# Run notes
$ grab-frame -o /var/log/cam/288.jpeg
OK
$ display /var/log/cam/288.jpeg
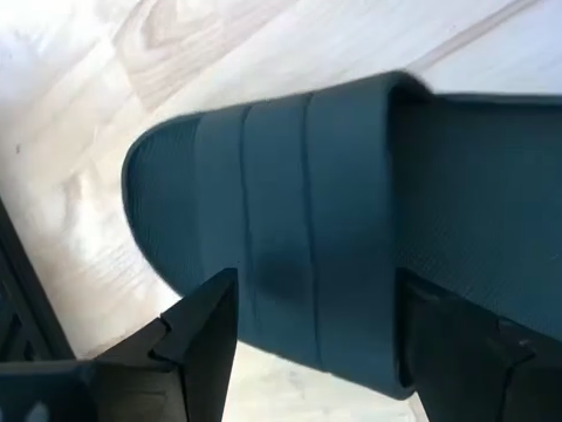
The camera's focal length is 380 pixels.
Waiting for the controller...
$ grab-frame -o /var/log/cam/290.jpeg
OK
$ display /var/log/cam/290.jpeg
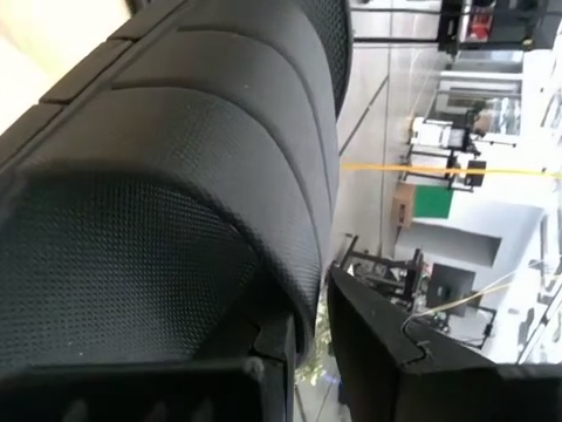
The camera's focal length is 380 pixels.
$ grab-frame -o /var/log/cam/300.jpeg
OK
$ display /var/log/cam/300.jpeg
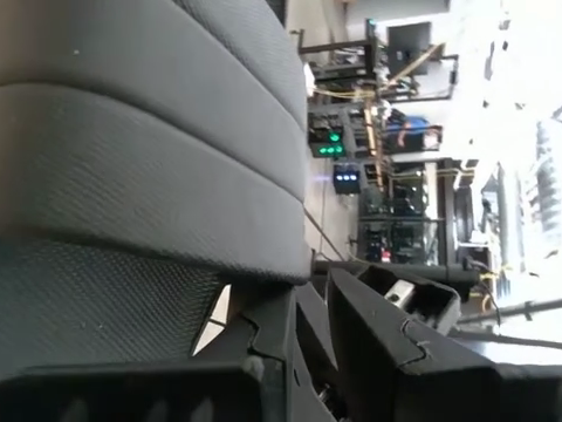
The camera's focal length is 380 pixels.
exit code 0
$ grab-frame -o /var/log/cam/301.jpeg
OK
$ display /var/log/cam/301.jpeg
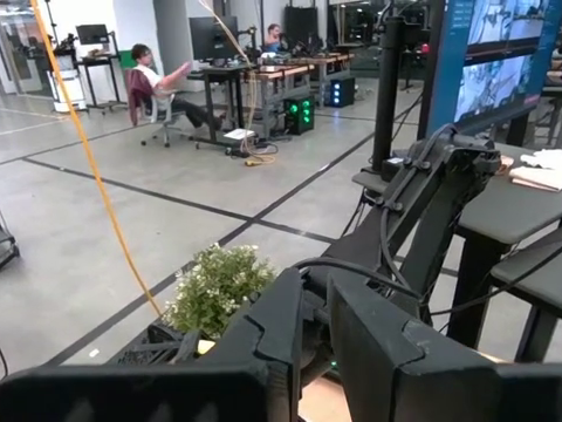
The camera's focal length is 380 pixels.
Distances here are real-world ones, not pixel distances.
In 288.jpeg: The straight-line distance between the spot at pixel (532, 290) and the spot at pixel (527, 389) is 8.9 cm.
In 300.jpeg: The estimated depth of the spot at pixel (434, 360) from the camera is 5.7 cm.
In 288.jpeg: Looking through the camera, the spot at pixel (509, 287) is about 13.0 cm away.
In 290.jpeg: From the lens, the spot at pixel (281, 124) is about 10.0 cm away.
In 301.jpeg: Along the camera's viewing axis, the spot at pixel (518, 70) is 103.8 cm out.
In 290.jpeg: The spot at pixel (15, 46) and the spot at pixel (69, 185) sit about 26.4 cm from each other.
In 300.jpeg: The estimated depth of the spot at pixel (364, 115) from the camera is 476.6 cm.
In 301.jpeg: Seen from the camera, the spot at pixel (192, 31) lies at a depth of 410.2 cm.
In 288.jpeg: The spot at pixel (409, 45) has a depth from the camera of 14.1 cm.
